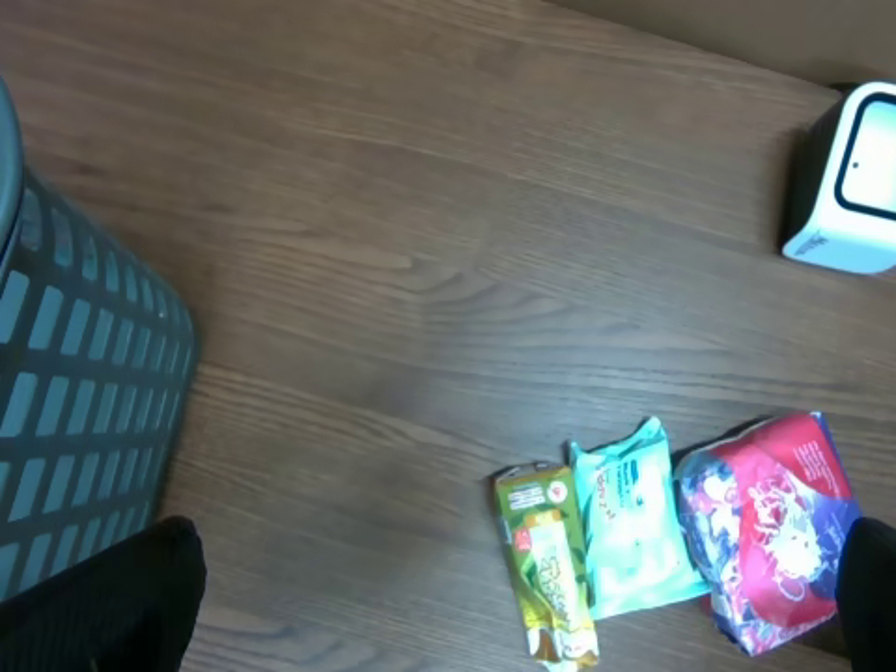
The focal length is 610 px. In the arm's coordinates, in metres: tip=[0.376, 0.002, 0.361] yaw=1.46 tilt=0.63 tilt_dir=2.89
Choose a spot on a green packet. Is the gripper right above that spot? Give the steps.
Green packet: pixel (534, 486)
Spot straight below the gripper: (456, 465)
Offset right in the picture ≈ 0.054 m
Offset up in the picture ≈ -0.012 m
Picture right, in the arm's axes = (cos(yaw), sin(yaw)) = (cos(1.46), sin(1.46)) = (0.111, 0.994)
Picture up, in the arm's axes = (-sin(yaw), cos(yaw)) = (-0.994, 0.111)
Move = offset right × picture right + offset up × picture up = 0.054 × (0.111, 0.994) + (-0.012) × (-0.994, 0.111) = (0.018, 0.052) m
Target = tip + move = (0.376, 0.002) + (0.018, 0.052) = (0.394, 0.054) m
Length of the move = √(0.018² + 0.052²) = 0.055 m
Lined up (within 0.02 m)? 0.055 ≥ 0.02, so no
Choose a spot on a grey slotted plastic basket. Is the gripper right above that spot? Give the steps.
Grey slotted plastic basket: pixel (53, 338)
Spot straight below the gripper: (456, 465)
Offset right in the picture ≈ -0.173 m
Offset up in the picture ≈ 0.057 m
Picture right, in the arm's axes = (cos(yaw), sin(yaw)) = (cos(1.46), sin(1.46)) = (0.111, 0.994)
Picture up, in the arm's axes = (-sin(yaw), cos(yaw)) = (-0.994, 0.111)
Move = offset right × picture right + offset up × picture up = -0.173 × (0.111, 0.994) + 0.057 × (-0.994, 0.111) = (-0.076, -0.166) m
Target = tip + move = (0.376, 0.002) + (-0.076, -0.166) = (0.300, -0.164) m
Length of the move = √((-0.076)² + (-0.166)²) = 0.183 m
Lined up (within 0.02 m)? 0.183 ≥ 0.02, so no
